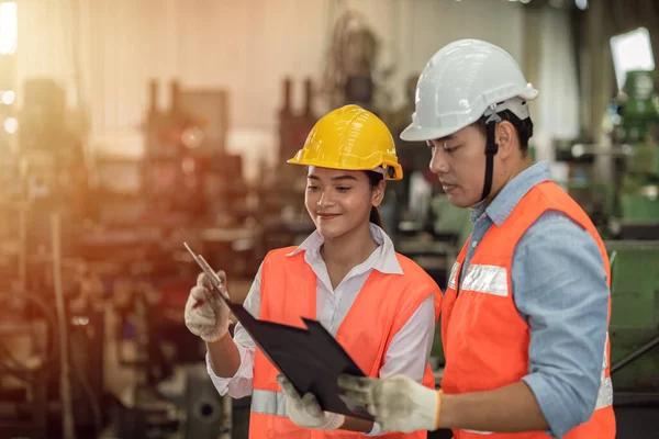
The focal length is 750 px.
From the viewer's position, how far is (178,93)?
9266mm

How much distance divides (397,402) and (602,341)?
14.3 inches

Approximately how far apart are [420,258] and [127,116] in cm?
799

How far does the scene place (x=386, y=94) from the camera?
8414 millimetres

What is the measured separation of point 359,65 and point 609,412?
6804mm

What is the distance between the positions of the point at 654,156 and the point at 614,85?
8293 mm

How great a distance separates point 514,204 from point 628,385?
1.65m

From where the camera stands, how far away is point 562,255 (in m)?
1.29

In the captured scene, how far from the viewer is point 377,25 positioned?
44.0 ft

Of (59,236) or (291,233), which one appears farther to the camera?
(291,233)

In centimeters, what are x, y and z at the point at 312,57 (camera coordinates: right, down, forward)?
(-30, -287, 1326)

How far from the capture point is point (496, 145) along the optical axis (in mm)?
1450

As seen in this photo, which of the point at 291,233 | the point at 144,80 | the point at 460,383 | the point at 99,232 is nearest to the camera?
the point at 460,383

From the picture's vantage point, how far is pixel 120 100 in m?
11.9

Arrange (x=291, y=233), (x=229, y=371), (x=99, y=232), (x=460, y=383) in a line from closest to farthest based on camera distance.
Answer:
(x=460, y=383), (x=229, y=371), (x=99, y=232), (x=291, y=233)

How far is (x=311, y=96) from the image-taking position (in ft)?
35.4

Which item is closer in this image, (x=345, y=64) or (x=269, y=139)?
(x=345, y=64)

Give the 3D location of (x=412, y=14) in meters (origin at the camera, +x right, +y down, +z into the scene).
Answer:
(1.55, -3.83, 14.00)

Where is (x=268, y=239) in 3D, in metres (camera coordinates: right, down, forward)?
(-0.70, 0.23, 8.66)

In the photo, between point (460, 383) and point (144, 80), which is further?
point (144, 80)

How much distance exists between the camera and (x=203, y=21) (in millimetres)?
12773

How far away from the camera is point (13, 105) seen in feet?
16.4

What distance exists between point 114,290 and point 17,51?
2.33m
